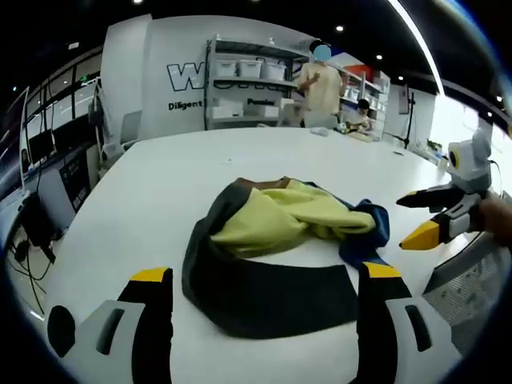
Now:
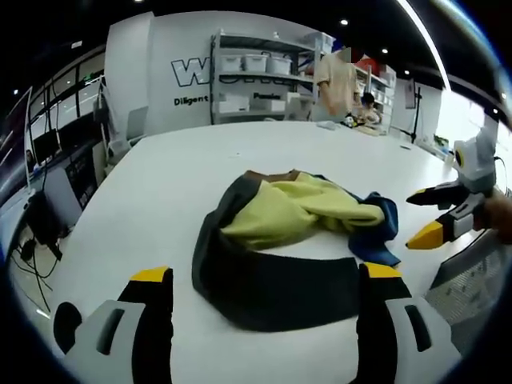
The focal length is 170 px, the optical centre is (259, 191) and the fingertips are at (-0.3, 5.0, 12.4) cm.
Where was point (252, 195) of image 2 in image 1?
[242, 203]
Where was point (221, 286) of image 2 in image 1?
[210, 294]
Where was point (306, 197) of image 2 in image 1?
[295, 204]
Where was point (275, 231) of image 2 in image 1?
[264, 239]
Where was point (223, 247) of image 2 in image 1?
[213, 255]
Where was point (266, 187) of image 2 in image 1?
[256, 195]
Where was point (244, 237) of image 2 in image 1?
[233, 244]
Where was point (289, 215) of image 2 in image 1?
[278, 223]
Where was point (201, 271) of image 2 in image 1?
[190, 278]
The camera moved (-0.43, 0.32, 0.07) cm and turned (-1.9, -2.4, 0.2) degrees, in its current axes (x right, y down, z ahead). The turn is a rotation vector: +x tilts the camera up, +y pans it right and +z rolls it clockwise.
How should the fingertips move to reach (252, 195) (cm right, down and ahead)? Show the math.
In image 1: (242, 203)
Lens distortion: small
Corrected for the turn = (242, 203) rotated by (1.9, 2.4, -0.2) degrees = (249, 197)
Shift in x = 249 - 252 = -3 px, too small to triangulate
Depth by eye ≈ 27.7 cm
Right of the camera = (x - centre x) × depth / focal length = (252 - 259) × 27.7 / 170 = -1.1 cm
Down from the camera = (y - centre y) × depth / focal length = (195 - 191) × 27.7 / 170 = 0.7 cm
From the fingertips = (right, down, depth) - fingertips = (-1.1, 0.7, 27.7) - (-0.3, 5.0, 12.4) = (-0.8, -4.3, 15.3) cm
If I closed now, would that point be between the fingertips? no
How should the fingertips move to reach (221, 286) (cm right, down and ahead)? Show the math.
In image 1: (210, 294)
Lens distortion: too large to triangulate
Depth by eye ≈ 15.8 cm
Right of the camera ≈ -4.1 cm
Down from the camera ≈ 10.1 cm
From the fingertips = (right, down, depth) - fingertips = (-4.1, 10.1, 15.8) - (-0.3, 5.0, 12.4) = (-3.8, 5.1, 3.4) cm
If I closed now, would that point be between the fingertips? no
